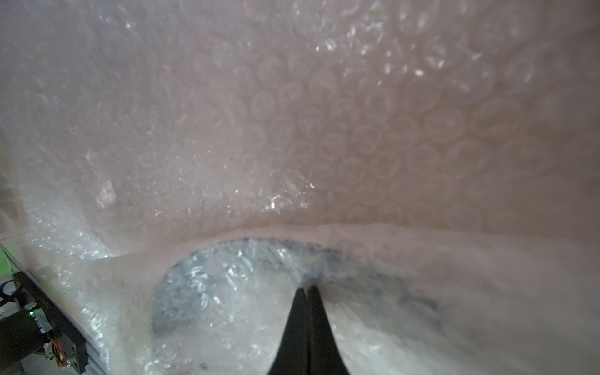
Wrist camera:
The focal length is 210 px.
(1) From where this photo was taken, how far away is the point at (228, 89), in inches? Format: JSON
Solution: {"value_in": 3.5}
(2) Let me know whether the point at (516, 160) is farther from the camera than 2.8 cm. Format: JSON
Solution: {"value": true}
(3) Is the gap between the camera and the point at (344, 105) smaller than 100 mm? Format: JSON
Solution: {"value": true}
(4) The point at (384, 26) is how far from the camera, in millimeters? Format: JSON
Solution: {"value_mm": 65}
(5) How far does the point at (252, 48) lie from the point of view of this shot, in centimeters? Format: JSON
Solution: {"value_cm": 8.1}
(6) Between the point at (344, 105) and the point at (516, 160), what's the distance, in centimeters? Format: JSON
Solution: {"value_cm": 5.5}
